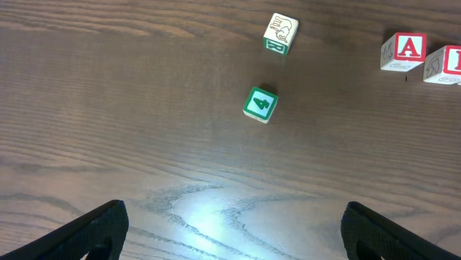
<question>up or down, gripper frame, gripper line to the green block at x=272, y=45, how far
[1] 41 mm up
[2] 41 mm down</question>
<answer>1</answer>
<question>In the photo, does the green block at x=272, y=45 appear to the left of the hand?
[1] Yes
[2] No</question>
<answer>2</answer>
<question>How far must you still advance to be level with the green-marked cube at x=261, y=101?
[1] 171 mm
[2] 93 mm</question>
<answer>1</answer>
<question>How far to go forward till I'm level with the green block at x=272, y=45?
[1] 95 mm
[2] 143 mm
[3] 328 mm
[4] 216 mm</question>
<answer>4</answer>
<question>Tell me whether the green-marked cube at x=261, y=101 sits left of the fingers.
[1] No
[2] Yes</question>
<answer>1</answer>
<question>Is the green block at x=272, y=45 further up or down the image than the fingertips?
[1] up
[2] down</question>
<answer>1</answer>
